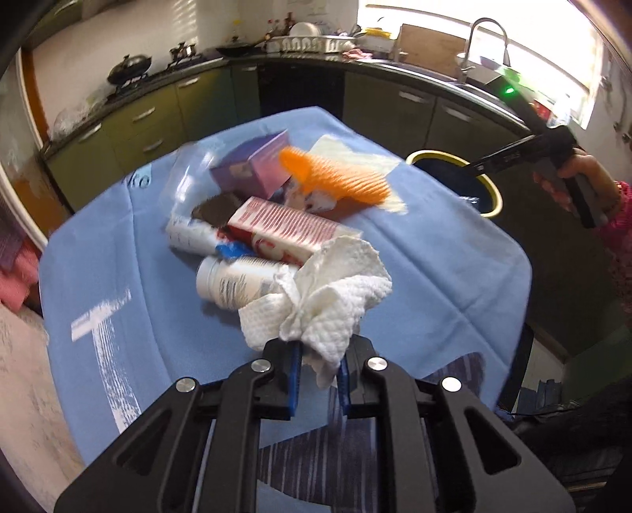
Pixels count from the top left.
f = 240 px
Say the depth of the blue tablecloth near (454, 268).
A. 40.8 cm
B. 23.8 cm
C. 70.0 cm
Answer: B
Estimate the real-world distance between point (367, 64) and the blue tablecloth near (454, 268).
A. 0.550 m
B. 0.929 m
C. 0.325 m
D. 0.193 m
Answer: B
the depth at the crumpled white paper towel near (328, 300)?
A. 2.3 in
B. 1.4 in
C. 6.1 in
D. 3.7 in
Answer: D
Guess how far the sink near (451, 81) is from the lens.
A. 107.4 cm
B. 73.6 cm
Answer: B
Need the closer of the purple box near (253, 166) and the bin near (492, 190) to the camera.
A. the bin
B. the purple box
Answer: B
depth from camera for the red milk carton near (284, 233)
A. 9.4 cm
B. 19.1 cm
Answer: B
